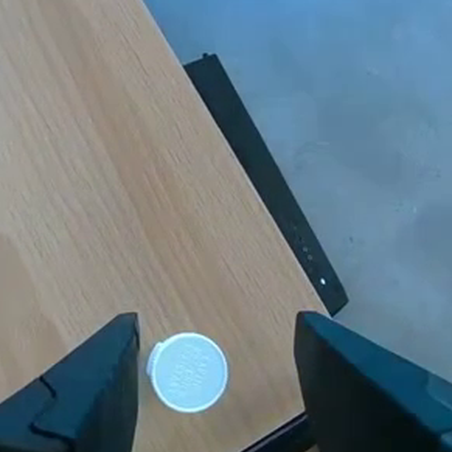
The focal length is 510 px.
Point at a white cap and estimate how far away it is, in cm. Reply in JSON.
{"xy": [187, 362], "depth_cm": 17.0}
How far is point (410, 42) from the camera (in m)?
1.416
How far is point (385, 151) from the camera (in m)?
1.339
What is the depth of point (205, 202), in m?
0.246
